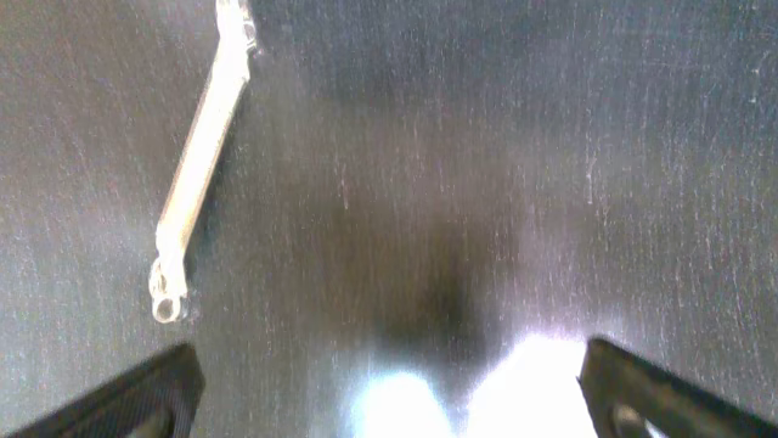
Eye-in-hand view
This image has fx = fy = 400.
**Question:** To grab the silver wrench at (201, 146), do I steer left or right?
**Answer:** Should be left.

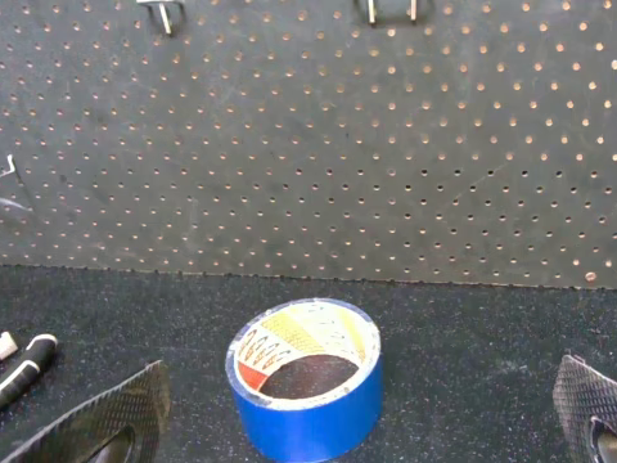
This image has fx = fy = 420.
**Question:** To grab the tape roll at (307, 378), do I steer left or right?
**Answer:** Should be left.

